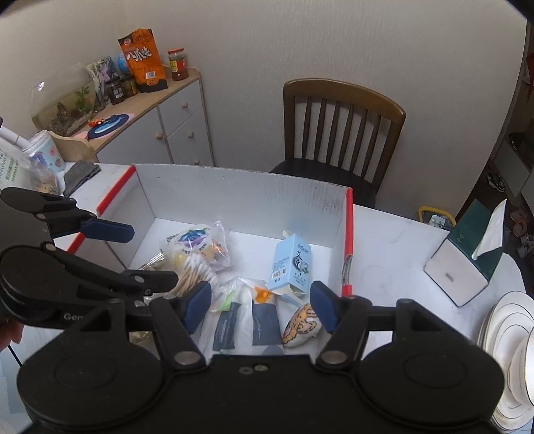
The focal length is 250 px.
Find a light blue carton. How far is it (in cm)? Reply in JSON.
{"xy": [292, 264], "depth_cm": 26.5}
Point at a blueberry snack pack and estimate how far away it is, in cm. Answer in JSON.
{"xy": [197, 242], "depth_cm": 27.7}
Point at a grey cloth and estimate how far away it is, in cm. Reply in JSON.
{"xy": [82, 175], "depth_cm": 46.0}
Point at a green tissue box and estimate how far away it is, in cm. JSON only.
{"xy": [467, 264], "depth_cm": 22.4}
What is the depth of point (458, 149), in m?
0.76
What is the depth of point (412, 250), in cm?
32.2
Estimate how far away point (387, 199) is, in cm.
108.3
